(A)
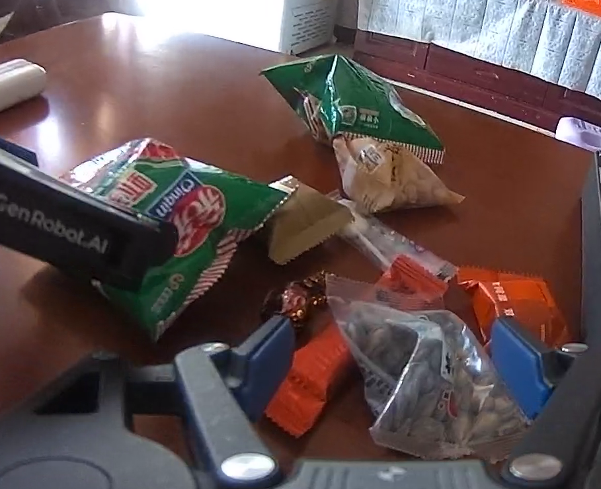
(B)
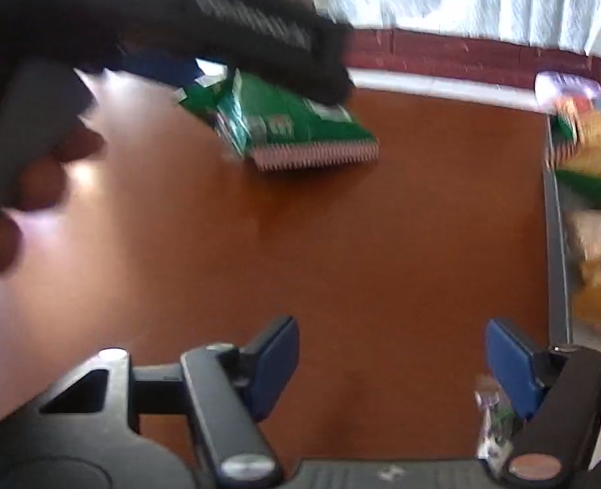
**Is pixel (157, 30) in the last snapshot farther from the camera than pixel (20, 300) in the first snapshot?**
no

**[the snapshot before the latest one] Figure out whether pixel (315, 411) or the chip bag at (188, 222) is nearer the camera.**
pixel (315, 411)

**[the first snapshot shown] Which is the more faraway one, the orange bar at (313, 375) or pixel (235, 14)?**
pixel (235, 14)

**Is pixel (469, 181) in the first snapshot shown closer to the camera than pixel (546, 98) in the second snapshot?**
yes

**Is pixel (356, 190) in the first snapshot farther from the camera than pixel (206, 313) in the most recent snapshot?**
yes

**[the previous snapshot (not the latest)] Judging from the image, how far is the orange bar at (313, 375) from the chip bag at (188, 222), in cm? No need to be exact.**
9

